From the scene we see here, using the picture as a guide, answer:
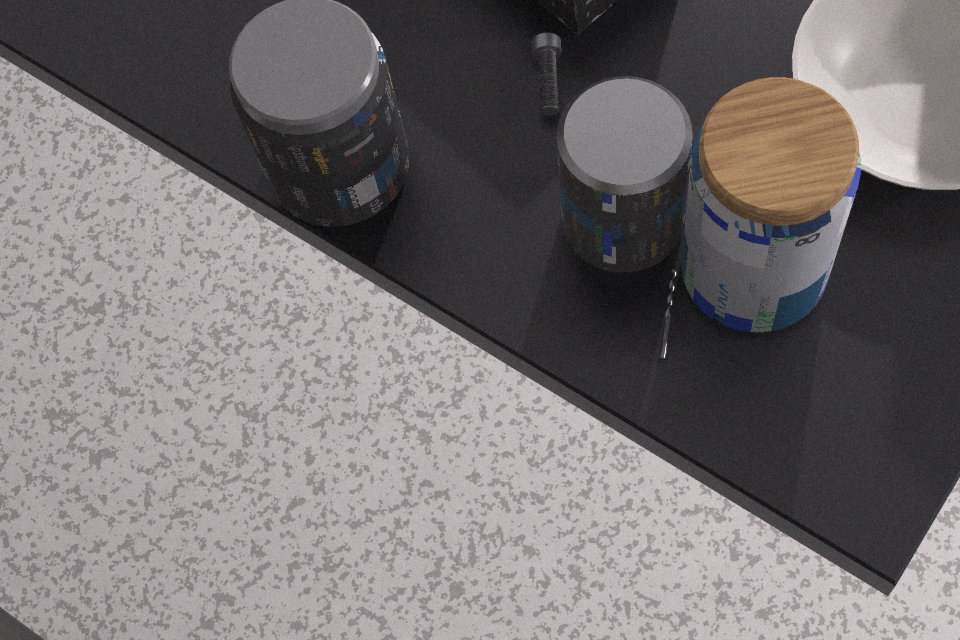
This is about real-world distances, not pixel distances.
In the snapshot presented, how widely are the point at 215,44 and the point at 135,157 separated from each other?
86.8 cm

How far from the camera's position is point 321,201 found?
91.0 centimetres

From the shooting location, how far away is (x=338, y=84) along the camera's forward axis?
83.9 centimetres

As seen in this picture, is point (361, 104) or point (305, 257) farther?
point (305, 257)

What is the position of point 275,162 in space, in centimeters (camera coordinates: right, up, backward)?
(-11.7, 9.0, -87.8)

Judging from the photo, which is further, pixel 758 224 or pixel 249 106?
pixel 249 106

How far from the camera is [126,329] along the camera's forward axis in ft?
5.757

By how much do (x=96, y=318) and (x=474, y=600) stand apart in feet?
1.807

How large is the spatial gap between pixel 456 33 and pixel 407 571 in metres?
0.774

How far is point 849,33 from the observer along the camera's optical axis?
954mm

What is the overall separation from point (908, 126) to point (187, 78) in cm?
45.9

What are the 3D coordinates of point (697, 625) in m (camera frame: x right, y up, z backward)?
(0.224, -0.314, -1.574)

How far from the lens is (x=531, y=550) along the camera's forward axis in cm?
161.8

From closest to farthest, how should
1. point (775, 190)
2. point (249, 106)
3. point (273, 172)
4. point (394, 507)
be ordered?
point (775, 190) < point (249, 106) < point (273, 172) < point (394, 507)

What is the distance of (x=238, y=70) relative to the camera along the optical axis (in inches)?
33.36

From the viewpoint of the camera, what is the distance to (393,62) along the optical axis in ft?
3.250

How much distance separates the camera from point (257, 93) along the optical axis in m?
0.841
